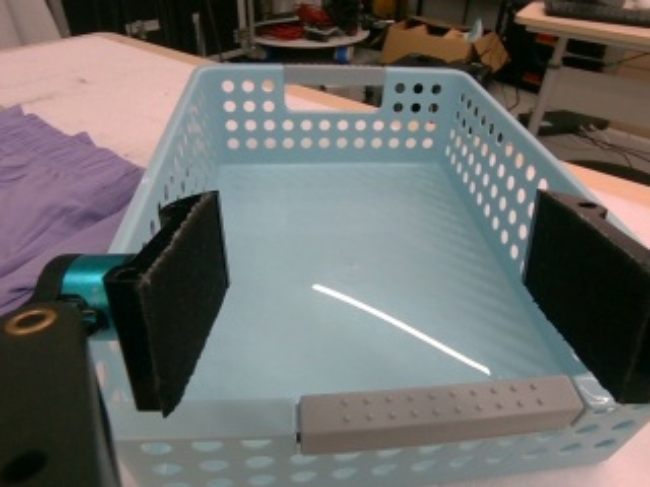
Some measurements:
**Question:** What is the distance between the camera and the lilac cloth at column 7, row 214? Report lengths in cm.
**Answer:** 28.7

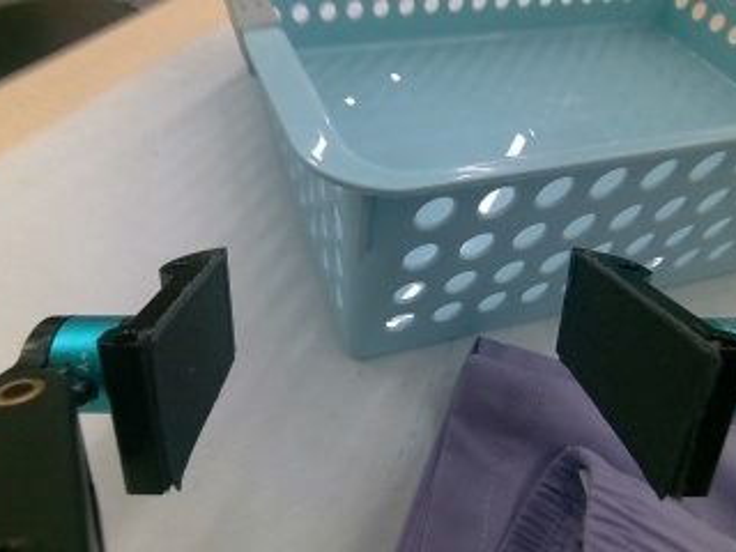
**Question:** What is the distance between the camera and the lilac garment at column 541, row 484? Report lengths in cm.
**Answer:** 13.0

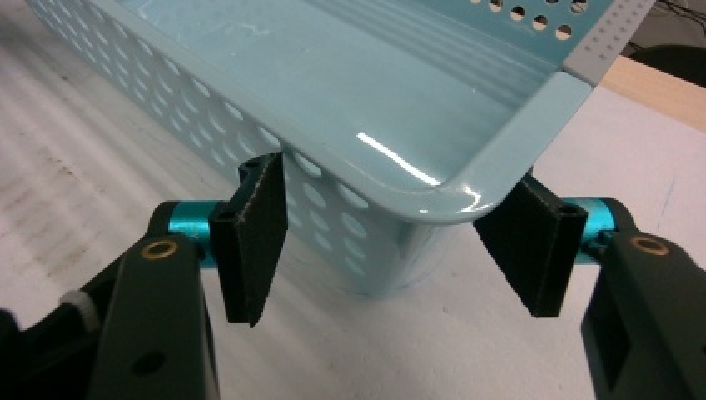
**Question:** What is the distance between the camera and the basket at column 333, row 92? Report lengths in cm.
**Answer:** 20.4

